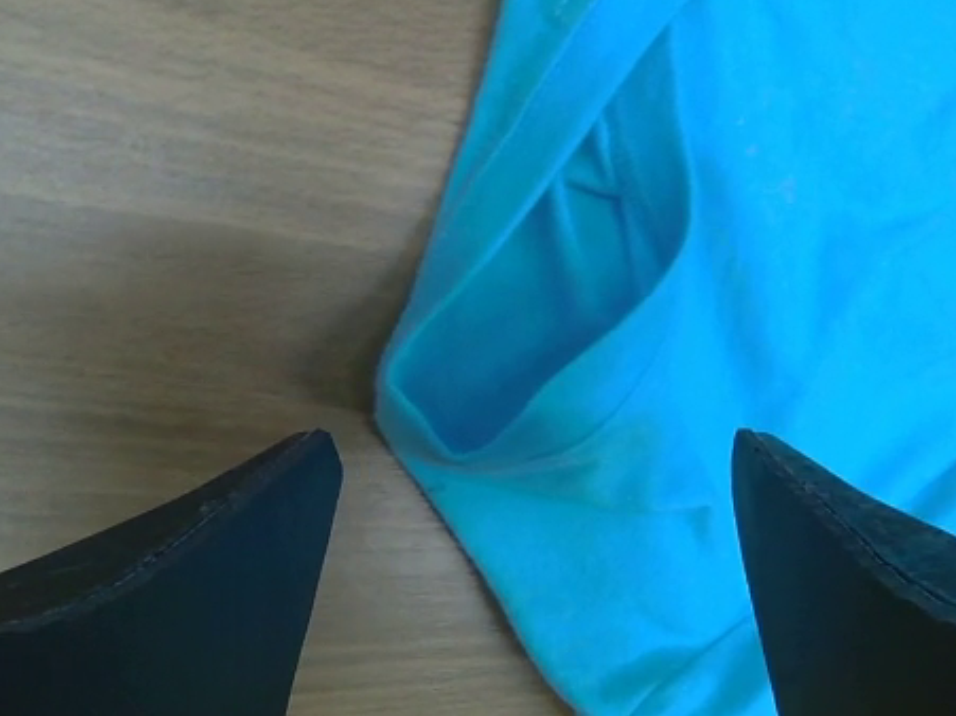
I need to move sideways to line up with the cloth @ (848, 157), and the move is 88 mm to the right.
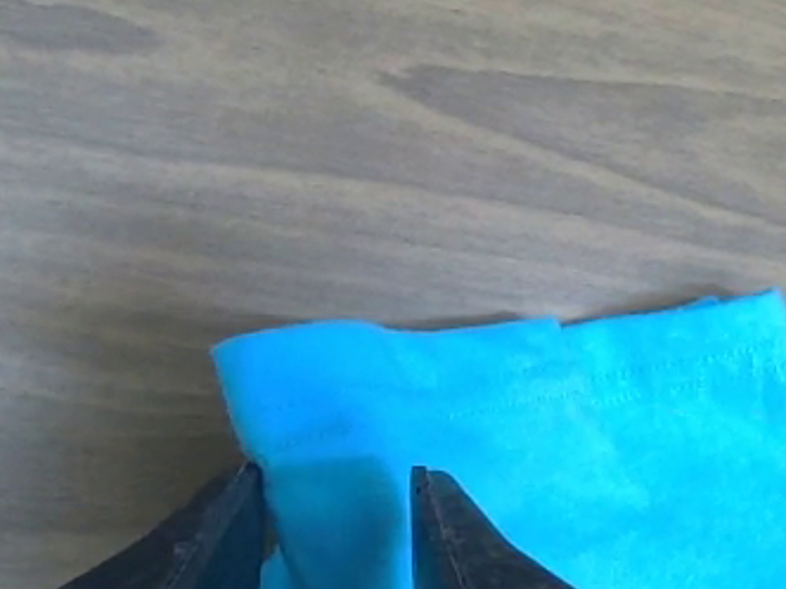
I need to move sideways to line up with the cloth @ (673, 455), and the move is 77 mm to the right.
